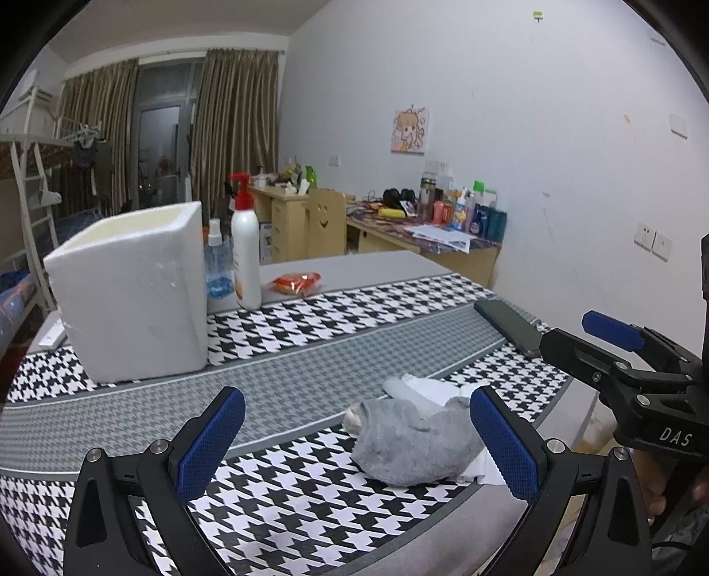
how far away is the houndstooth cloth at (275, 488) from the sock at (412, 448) About 10.9 centimeters
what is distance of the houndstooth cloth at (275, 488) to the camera About 16.9 centimeters
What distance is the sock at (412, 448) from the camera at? About 17.6 centimeters
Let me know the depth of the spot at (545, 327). About 43.7 centimeters
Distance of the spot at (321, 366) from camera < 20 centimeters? No
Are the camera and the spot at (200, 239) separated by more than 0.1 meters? Yes
